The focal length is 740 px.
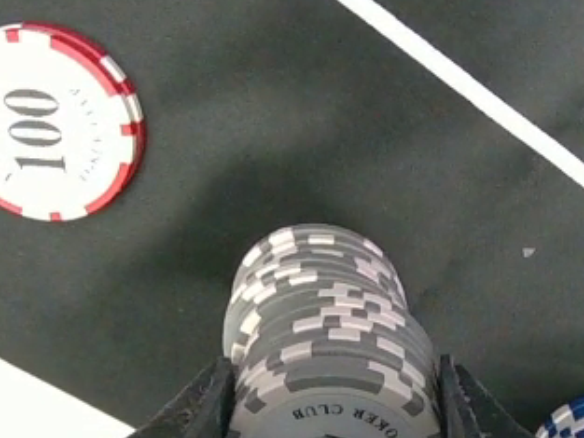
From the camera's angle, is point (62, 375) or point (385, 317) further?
point (62, 375)

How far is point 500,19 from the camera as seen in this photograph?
0.145 metres

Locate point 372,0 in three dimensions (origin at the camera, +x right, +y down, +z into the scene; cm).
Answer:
(1.6, -4.2, 14.6)

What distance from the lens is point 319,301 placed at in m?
0.139

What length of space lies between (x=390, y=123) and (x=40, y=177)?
0.245 ft

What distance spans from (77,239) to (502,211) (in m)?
0.097

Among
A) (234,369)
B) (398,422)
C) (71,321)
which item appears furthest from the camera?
(71,321)

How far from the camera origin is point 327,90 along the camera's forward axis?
0.154m

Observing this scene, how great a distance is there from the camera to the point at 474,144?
0.510 feet

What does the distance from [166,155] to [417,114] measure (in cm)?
5.5

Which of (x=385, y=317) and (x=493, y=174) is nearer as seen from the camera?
(x=385, y=317)

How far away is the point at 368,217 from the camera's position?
0.540ft

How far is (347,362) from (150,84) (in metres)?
0.073

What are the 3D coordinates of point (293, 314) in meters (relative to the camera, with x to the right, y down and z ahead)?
(0.000, 0.018, 0.137)

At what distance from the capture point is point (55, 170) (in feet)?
0.526

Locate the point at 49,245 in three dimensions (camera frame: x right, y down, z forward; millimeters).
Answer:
(-56, 6, 176)

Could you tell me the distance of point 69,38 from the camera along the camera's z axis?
15.3 centimetres

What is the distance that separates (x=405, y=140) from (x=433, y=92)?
1.2 cm

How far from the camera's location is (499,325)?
17.3 cm

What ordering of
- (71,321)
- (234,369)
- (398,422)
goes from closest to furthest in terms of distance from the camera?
(398,422) < (234,369) < (71,321)

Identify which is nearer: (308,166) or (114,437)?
(308,166)

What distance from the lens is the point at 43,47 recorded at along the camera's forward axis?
15.1 centimetres

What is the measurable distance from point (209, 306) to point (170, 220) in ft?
0.077
